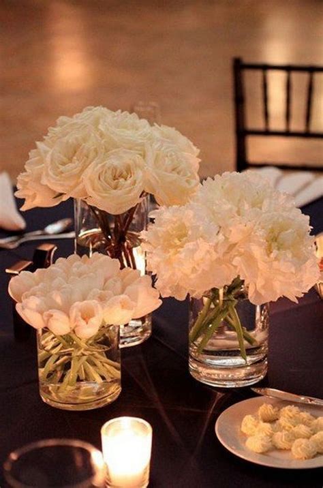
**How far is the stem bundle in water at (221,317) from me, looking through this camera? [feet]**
5.9 ft

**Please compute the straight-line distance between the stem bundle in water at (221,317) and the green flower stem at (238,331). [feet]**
0.1 ft

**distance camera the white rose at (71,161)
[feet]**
6.0 ft

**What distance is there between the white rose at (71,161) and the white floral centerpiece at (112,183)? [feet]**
0.2 ft

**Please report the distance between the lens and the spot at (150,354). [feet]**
6.3 ft

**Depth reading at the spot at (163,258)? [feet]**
5.6 ft

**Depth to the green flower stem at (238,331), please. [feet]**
5.9 ft

